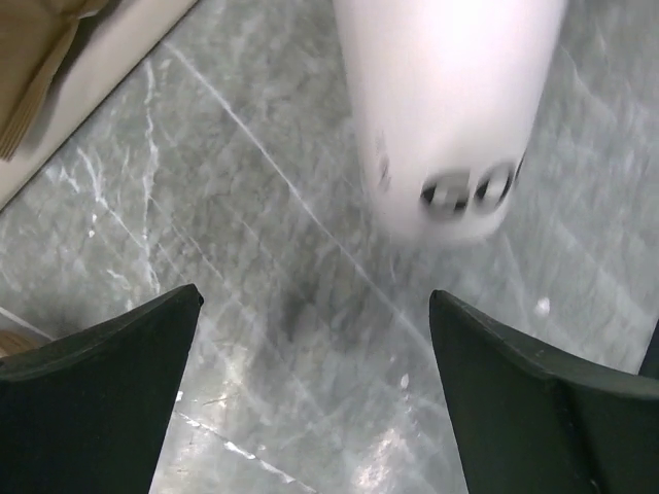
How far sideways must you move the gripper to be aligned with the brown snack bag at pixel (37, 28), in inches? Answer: 6.6 inches left
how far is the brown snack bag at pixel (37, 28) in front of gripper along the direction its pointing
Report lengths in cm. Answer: 16.7 centimetres
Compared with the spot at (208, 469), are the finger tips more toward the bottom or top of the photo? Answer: top
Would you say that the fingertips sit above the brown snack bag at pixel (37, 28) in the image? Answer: no
